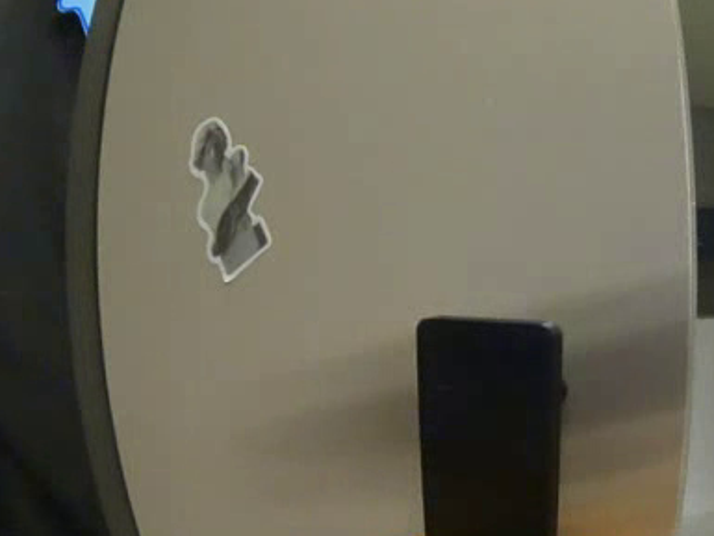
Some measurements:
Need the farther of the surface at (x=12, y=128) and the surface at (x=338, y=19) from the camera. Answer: The surface at (x=12, y=128).
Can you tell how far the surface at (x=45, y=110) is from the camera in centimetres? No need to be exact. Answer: 71 cm.
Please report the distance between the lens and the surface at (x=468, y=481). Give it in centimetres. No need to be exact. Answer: 11 cm.
